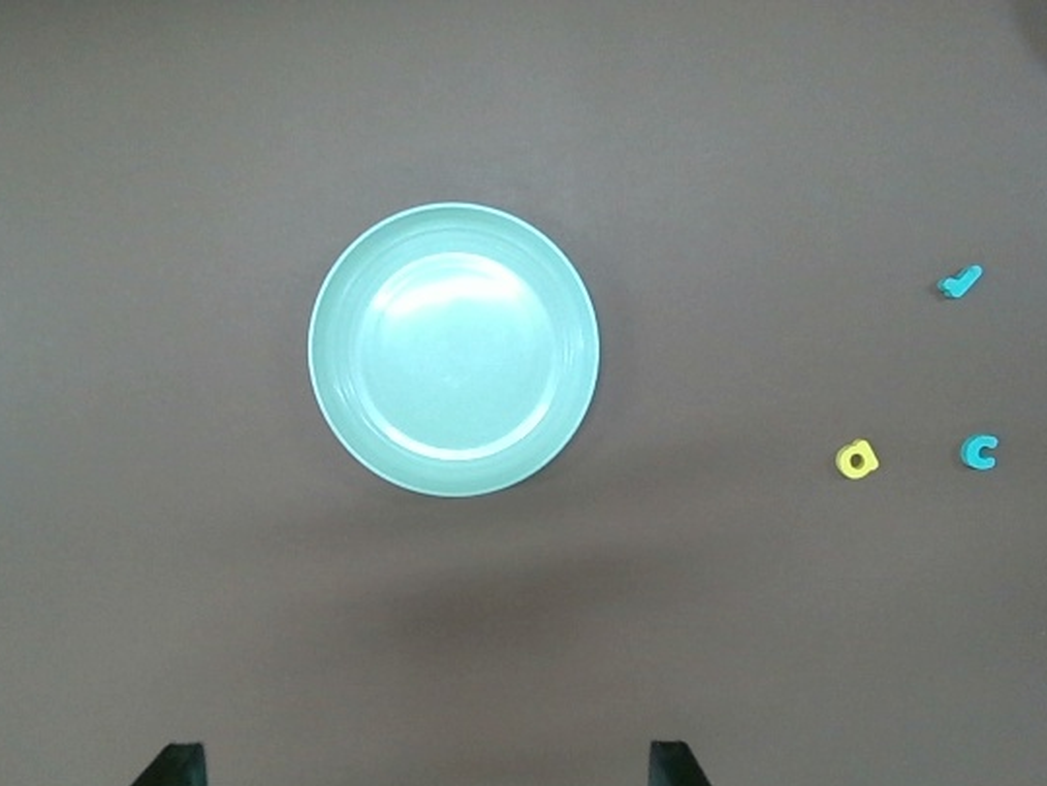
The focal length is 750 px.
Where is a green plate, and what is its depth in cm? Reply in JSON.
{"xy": [454, 348], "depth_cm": 52.6}
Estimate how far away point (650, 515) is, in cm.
55.1
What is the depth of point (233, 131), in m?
0.51
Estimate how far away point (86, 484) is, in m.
0.55
